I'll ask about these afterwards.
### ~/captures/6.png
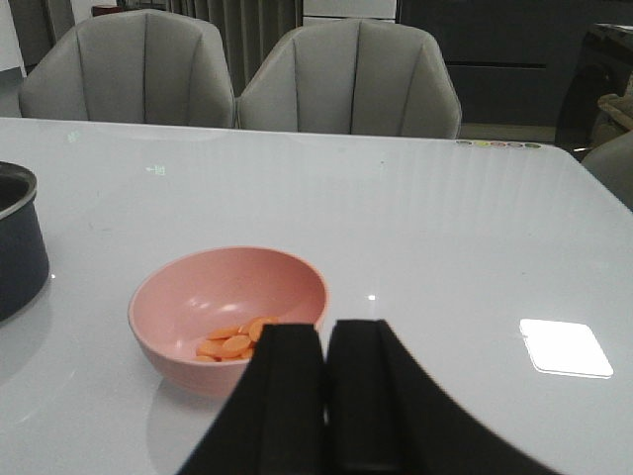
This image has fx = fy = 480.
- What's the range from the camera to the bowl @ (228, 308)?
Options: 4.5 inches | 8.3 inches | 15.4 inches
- 15.4 inches
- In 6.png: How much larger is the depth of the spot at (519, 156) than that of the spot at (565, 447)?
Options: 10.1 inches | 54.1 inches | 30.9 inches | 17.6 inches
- 17.6 inches
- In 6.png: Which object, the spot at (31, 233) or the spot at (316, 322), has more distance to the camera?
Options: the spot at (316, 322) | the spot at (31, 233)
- the spot at (31, 233)
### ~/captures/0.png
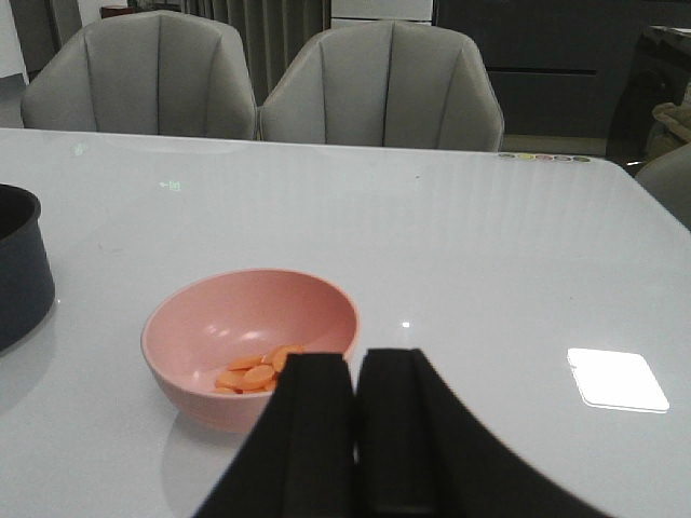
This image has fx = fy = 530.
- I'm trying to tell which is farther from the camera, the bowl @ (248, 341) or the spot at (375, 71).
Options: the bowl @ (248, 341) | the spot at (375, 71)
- the spot at (375, 71)
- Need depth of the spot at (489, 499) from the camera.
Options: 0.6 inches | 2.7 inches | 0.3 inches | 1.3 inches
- 2.7 inches
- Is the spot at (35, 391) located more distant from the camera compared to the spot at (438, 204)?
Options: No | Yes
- No
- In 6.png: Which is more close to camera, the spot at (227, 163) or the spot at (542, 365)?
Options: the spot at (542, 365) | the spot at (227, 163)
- the spot at (542, 365)
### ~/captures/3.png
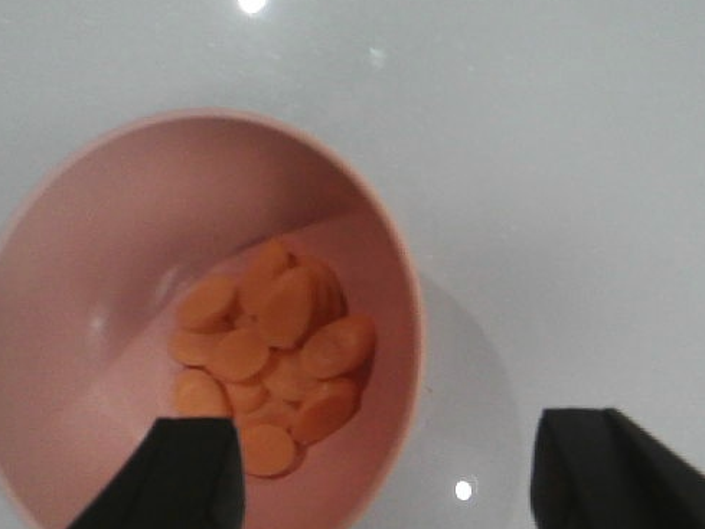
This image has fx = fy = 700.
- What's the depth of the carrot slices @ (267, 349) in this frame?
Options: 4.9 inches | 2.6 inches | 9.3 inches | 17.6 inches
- 9.3 inches
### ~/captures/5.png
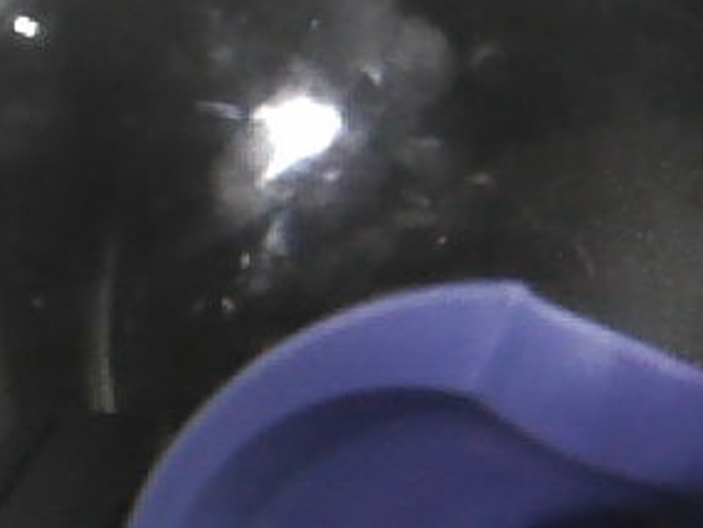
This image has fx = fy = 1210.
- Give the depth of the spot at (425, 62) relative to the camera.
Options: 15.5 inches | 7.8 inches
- 7.8 inches
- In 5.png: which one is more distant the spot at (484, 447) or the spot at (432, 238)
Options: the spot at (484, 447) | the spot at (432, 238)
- the spot at (432, 238)
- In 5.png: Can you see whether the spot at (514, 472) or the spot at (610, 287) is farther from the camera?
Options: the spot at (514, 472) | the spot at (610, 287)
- the spot at (610, 287)
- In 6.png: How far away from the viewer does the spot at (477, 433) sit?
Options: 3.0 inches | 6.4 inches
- 3.0 inches
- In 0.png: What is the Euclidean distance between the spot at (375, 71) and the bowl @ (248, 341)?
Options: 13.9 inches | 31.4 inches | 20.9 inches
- 31.4 inches
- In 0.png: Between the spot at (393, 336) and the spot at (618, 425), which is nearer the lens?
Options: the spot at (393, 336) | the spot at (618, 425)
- the spot at (618, 425)
